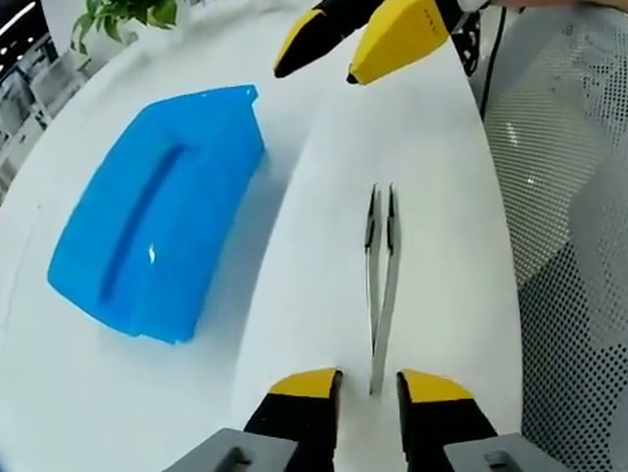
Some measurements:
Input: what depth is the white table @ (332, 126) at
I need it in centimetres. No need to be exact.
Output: 22
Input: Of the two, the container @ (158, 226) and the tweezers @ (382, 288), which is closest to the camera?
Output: tweezers
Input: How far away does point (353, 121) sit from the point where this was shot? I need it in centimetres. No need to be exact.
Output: 22
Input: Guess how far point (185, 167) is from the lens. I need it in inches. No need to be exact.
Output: 9
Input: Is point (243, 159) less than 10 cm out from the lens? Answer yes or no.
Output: No
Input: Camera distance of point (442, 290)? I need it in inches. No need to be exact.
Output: 5
